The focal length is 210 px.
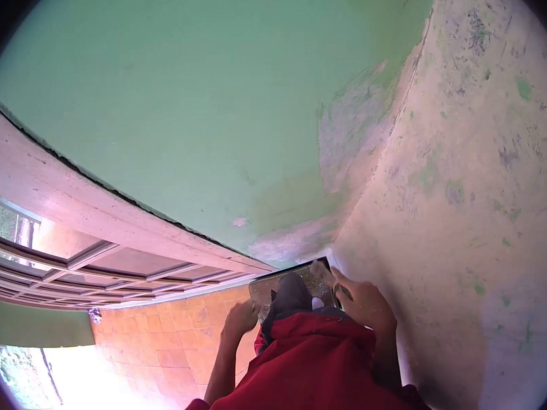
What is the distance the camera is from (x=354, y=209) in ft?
1.57

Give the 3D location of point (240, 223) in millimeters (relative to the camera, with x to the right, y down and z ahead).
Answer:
(-59, 33, 369)

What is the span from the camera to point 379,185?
1.008ft

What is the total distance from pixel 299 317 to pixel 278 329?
0.246 ft

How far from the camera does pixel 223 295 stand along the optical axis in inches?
64.61

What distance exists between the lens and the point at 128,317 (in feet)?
5.19

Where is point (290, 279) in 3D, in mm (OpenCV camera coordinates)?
(70, 312, 844)

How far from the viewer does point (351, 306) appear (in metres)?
0.34

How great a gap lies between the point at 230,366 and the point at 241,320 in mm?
115

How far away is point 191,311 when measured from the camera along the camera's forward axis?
1.60 metres

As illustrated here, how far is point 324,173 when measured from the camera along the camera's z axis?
0.922 ft

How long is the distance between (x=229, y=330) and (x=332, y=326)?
0.809ft

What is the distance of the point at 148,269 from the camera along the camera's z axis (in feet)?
1.80

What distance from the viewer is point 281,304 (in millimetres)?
611

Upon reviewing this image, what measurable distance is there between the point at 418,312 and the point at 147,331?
2234 millimetres

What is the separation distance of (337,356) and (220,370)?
0.25 meters

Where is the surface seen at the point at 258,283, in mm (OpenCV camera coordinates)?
(-100, 523, 1339)
